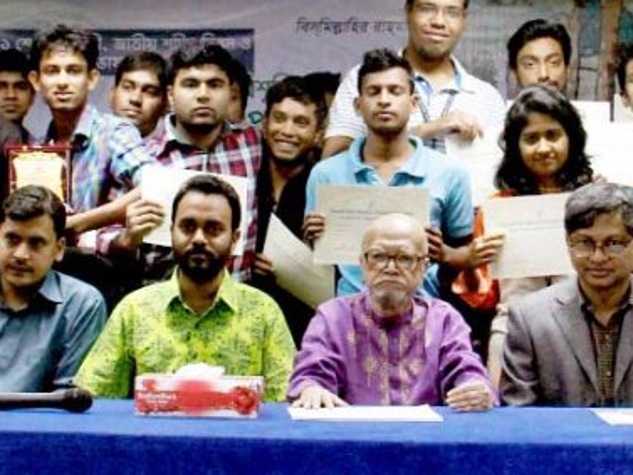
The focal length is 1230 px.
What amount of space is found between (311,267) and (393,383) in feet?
3.10

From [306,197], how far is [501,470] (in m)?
2.16

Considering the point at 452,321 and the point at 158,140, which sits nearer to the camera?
the point at 452,321

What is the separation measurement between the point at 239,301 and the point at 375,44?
4.03m

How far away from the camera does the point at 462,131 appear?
15.4 feet

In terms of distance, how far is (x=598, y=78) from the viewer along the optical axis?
7.38 m

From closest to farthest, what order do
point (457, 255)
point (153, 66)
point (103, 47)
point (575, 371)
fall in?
1. point (575, 371)
2. point (457, 255)
3. point (153, 66)
4. point (103, 47)

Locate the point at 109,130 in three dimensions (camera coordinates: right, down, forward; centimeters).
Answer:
(-77, -41, 471)

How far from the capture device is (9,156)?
14.3 ft

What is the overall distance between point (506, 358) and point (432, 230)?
2.30 ft

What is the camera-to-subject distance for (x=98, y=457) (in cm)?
261

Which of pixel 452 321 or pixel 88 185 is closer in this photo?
pixel 452 321

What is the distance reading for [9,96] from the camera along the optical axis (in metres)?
5.49

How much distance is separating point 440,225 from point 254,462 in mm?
1908

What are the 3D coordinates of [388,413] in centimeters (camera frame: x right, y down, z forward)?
(17, 42, 291)

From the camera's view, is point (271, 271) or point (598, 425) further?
point (271, 271)

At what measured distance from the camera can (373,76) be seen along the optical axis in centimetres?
442

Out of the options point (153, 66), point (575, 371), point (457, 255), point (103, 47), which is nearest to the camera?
point (575, 371)

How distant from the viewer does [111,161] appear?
4649 mm

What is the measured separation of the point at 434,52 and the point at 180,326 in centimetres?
183

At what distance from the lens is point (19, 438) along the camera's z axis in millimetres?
2655

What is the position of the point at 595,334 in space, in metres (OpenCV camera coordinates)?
(0.80, 0.28, 3.48)

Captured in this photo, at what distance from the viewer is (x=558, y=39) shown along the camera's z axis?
5212mm
